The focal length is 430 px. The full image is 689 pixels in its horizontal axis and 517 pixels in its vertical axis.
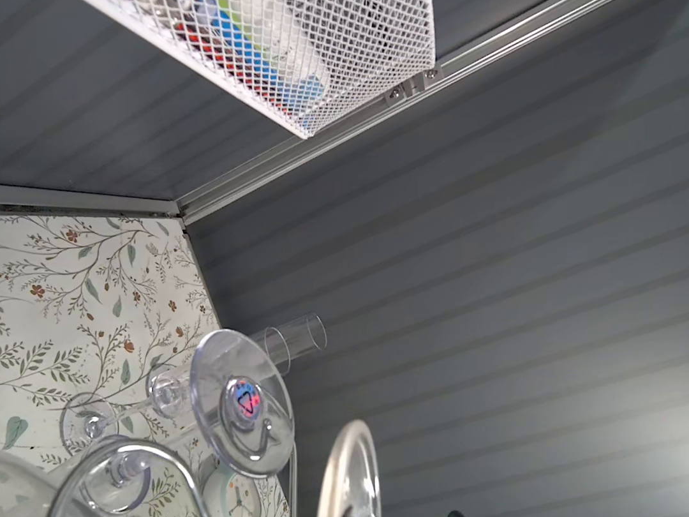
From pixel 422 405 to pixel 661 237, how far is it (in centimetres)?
43.3

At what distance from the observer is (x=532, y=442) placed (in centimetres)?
70.8

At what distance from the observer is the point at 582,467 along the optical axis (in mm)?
692

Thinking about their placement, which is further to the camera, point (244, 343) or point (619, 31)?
point (619, 31)

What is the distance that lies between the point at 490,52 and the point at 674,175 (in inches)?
12.20

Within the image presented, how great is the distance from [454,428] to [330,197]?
0.435 m

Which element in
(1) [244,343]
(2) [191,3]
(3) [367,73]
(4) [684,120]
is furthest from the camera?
(4) [684,120]

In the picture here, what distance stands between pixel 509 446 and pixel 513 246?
315mm

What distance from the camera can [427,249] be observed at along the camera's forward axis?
73.3 centimetres

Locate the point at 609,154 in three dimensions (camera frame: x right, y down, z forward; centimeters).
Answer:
(38.7, -13.8, 66.6)

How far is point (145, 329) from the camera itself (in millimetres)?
580

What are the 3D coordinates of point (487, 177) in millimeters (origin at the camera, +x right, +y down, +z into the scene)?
(225, -116, 707)

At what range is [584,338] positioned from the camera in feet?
2.241

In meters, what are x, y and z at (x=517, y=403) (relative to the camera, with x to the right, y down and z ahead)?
(0.286, 0.227, 0.711)

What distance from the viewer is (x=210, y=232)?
0.831m

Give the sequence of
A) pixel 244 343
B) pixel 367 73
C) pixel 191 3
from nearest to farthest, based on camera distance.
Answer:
pixel 191 3
pixel 244 343
pixel 367 73

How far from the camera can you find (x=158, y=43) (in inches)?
6.46

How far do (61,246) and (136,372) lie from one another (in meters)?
0.172

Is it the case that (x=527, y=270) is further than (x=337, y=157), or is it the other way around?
(x=337, y=157)

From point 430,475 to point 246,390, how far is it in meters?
0.657

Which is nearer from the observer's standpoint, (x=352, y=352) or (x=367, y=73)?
(x=367, y=73)

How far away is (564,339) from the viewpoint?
0.690 metres

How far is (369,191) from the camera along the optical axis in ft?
2.470
